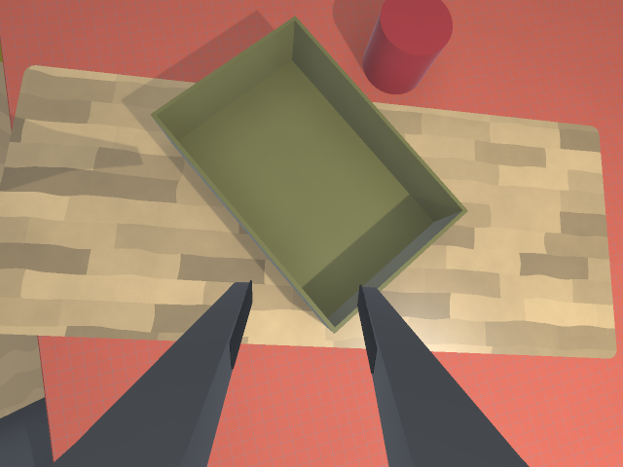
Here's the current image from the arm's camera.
[INFO] the cylinder at (x=406, y=43) observed depth: 264 mm.
[INFO] the bin at (x=310, y=169) z distance from camera: 295 mm.
[INFO] dist point (x=411, y=260) to the bin at (x=310, y=169): 117 mm.
[INFO] point (x=411, y=260) depth (from camera): 243 mm.
[INFO] point (x=351, y=206) observed depth: 294 mm.
[INFO] point (x=427, y=136) distance from lens: 315 mm.
[INFO] depth to point (x=428, y=281): 294 mm.
